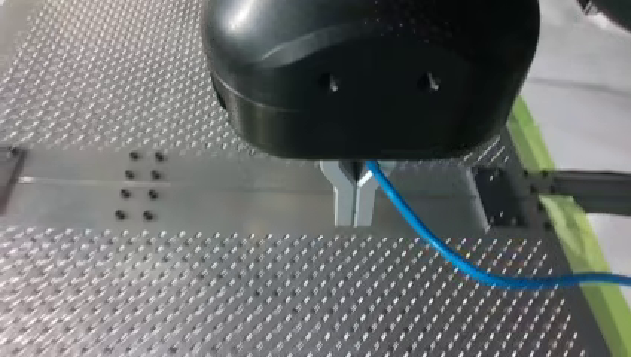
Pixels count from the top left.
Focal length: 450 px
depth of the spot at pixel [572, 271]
~554 mm.
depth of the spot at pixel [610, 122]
~738 mm.
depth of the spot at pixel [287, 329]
~466 mm.
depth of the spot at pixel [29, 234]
~492 mm.
